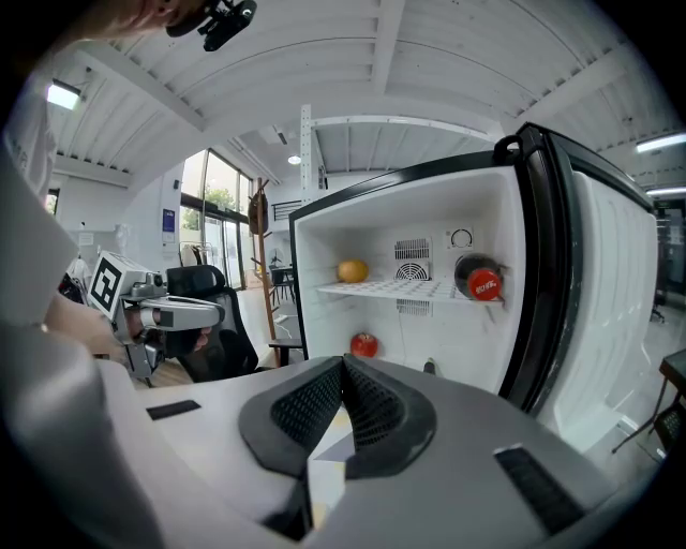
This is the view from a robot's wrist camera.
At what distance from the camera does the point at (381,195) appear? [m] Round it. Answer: 0.21 m
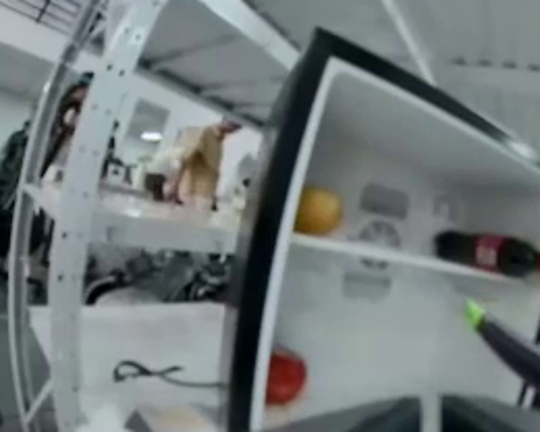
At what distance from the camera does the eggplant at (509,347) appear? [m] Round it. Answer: 0.22 m
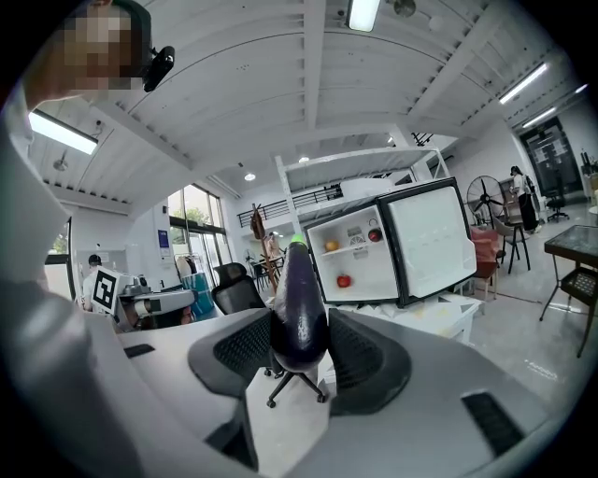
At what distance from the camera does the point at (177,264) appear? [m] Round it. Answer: 2.83 m
